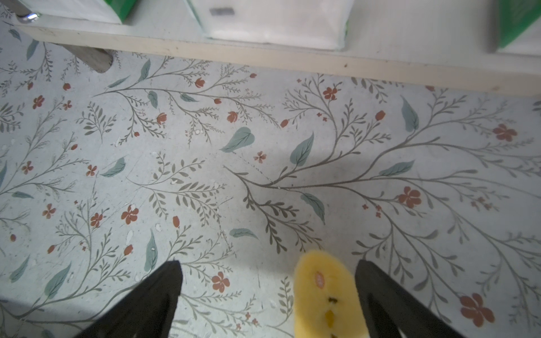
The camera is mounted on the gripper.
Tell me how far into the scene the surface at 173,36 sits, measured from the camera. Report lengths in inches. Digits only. 5.4
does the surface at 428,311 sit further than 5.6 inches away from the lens No.
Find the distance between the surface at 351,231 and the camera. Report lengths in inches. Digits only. 5.9
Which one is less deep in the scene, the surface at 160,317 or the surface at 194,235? surface at 160,317
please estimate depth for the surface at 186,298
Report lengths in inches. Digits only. 6.1
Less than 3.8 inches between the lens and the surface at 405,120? No.
